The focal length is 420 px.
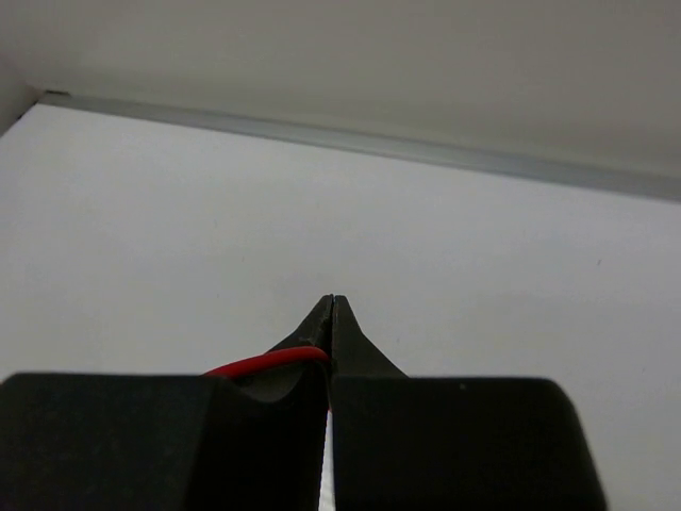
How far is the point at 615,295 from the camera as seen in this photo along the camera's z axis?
291 millimetres

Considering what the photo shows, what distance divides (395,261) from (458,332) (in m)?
0.075

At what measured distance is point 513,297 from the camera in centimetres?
30.3

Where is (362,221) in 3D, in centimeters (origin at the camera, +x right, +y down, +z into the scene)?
(1.1, -2.6, 36.1)

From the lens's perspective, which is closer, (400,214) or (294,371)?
(294,371)

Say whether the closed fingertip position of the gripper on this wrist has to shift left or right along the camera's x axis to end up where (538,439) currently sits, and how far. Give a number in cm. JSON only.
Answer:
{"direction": "right", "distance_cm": 2.0}

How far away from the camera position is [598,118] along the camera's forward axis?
0.323 m

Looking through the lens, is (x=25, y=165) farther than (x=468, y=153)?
Yes

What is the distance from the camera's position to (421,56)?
0.336m

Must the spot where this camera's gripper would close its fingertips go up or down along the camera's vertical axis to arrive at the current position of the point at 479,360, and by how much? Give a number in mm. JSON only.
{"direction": "down", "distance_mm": 54}

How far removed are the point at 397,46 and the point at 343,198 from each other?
0.133 m

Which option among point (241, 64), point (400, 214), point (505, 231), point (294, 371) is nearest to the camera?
point (294, 371)

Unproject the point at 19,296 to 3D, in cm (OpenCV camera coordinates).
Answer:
(-29.9, 4.0, 37.4)

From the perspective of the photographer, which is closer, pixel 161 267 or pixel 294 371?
pixel 294 371

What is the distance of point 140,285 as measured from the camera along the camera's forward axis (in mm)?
359

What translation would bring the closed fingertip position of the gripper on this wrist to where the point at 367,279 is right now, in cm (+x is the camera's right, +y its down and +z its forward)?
(2.0, 0.2, 18.0)

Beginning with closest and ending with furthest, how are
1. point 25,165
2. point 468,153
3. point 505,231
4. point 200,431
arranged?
point 200,431 < point 505,231 < point 468,153 < point 25,165

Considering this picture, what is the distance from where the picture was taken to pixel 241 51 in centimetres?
39.7

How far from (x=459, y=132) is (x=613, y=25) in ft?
0.484

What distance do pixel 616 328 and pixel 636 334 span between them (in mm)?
12

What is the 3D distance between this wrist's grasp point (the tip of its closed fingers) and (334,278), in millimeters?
185

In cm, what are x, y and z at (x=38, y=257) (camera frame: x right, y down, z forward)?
(-29.9, 0.4, 39.7)

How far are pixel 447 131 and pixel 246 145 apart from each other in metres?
0.205

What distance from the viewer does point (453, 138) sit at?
1.319 feet

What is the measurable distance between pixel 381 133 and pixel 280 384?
382 mm

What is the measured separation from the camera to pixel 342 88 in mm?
395

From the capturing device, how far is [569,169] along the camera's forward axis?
35.5 cm
